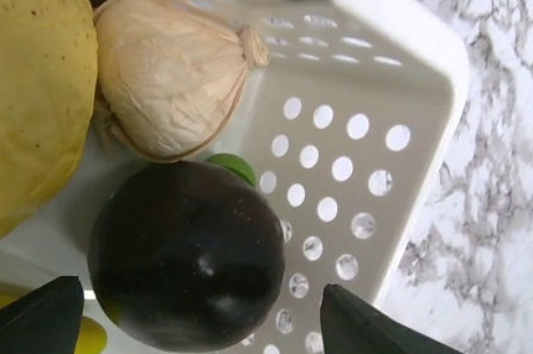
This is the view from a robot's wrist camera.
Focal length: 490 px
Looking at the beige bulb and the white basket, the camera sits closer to the beige bulb.
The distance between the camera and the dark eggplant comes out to 13 centimetres.
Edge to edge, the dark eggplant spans 6 centimetres.
